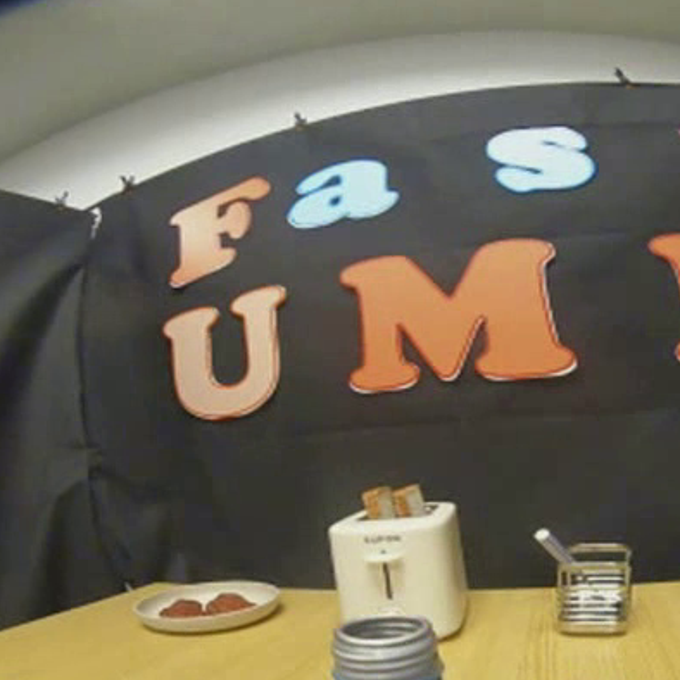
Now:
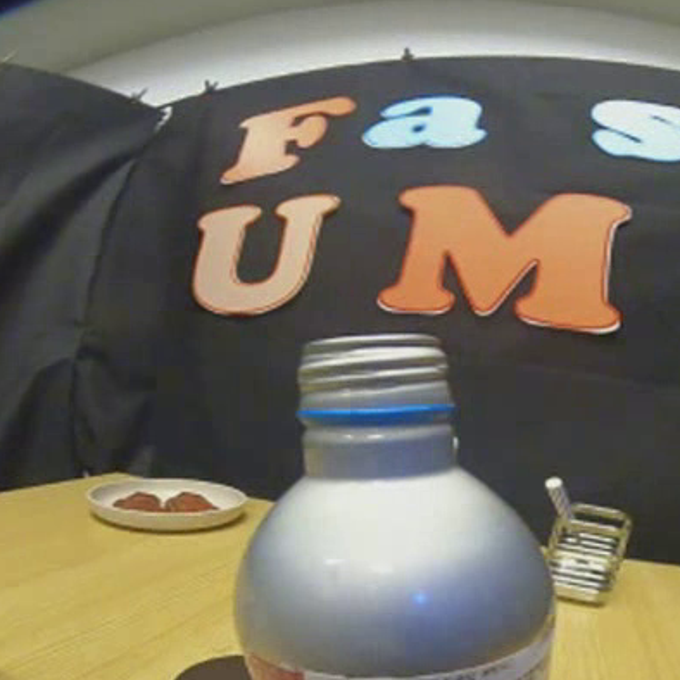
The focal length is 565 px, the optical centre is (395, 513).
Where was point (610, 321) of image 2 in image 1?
[566, 362]
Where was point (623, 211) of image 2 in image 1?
[547, 249]
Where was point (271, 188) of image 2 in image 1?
[220, 286]
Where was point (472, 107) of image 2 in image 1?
[376, 169]
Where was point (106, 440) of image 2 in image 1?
[138, 553]
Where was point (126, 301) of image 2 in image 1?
[119, 417]
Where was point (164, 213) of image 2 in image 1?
[128, 324]
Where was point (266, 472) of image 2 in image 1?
[288, 558]
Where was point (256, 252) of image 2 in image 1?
[225, 353]
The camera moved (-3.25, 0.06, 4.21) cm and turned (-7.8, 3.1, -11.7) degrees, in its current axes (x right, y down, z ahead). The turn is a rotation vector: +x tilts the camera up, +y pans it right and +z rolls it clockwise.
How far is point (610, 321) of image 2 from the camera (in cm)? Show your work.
Same point in image 1: (566, 362)
Lens distortion: too large to triangulate
Depth by eye ≈ 75.6 cm
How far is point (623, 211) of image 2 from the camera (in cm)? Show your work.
Same point in image 1: (547, 249)
Lens distortion: too large to triangulate
Depth by eye ≈ 69.9 cm
